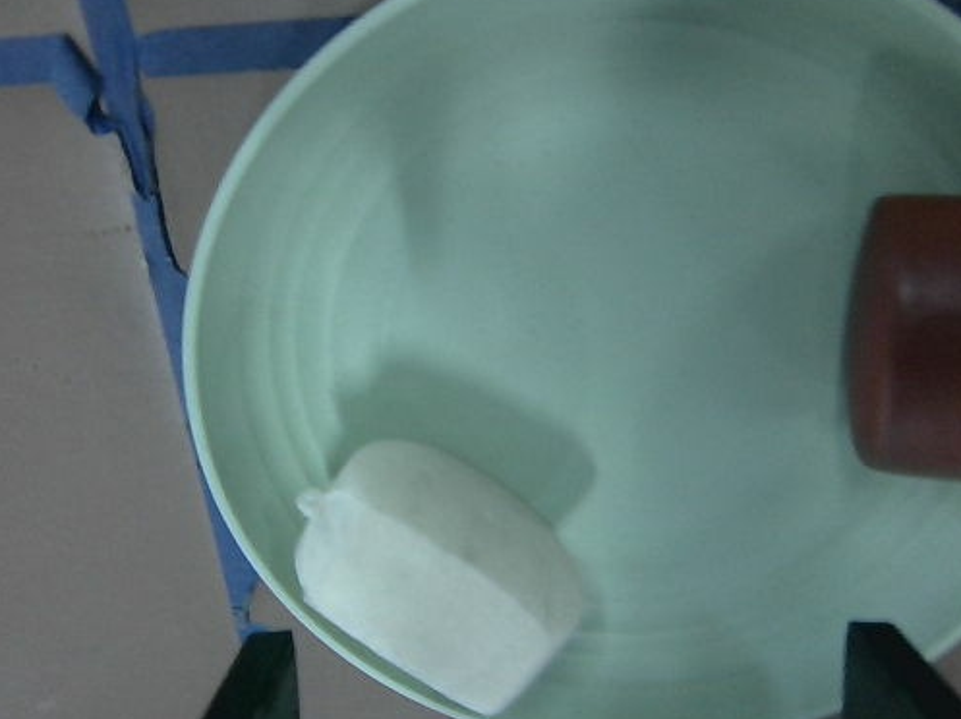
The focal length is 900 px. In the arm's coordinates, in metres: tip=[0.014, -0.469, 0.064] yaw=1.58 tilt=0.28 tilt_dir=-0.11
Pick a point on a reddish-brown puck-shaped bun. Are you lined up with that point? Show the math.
Reddish-brown puck-shaped bun: pixel (956, 339)
Going straight down, the gripper lands at: (554, 452)
Error right in the image ≈ 0.073 m
Error up in the image ≈ 0.048 m
Image right, in the arm's axes = (cos(yaw), sin(yaw)) = (cos(1.58), sin(1.58)) = (-0.009, 1.000)
Image up, in the arm's axes = (-sin(yaw), cos(yaw)) = (-1.000, -0.009)
Move = error right * image right + error up * image up = 0.073 * (-0.009, 1.000) + 0.048 * (-1.000, -0.009) = (-0.049, 0.073) m
New position = tip + move = (0.014, -0.469) + (-0.049, 0.073) = (-0.035, -0.396) m
Distance to move = sqrt((-0.049)^2 + 0.073^2) = 0.088 m
Lined up (within 0.02 m)? 0.088 >= 0.02, so no
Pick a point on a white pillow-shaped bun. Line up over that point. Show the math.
White pillow-shaped bun: pixel (439, 573)
Going straight down, the gripper lands at: (554, 452)
Error right in the image ≈ -0.025 m
Error up in the image ≈ -0.006 m
Image right, in the arm's axes = (cos(yaw), sin(yaw)) = (cos(1.58), sin(1.58)) = (-0.009, 1.000)
Image up, in the arm's axes = (-sin(yaw), cos(yaw)) = (-1.000, -0.009)
Move = error right * image right + error up * image up = -0.025 * (-0.009, 1.000) + (-0.006) * (-1.000, -0.009) = (0.006, -0.025) m
New position = tip + move = (0.014, -0.469) + (0.006, -0.025) = (0.020, -0.494) m
Distance to move = sqrt(0.006^2 + (-0.025)^2) = 0.026 m
Lined up before the move (within 0.02 m)? 0.026 >= 0.02, so no
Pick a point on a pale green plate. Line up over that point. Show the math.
Pale green plate: pixel (642, 95)
Going straight down, the gripper lands at: (554, 452)
Error right in the image ≈ 0.018 m
Error up in the image ≈ 0.088 m
Image right, in the arm's axes = (cos(yaw), sin(yaw)) = (cos(1.58), sin(1.58)) = (-0.009, 1.000)
Image up, in the arm's axes = (-sin(yaw), cos(yaw)) = (-1.000, -0.009)
Move = error right * image right + error up * image up = 0.018 * (-0.009, 1.000) + 0.088 * (-1.000, -0.009) = (-0.088, 0.017) m
New position = tip + move = (0.014, -0.469) + (-0.088, 0.017) = (-0.074, -0.452) m
Distance to move = sqrt((-0.088)^2 + 0.017^2) = 0.090 m
Lined up before the move (within 0.02 m)? 0.090 >= 0.02, so no
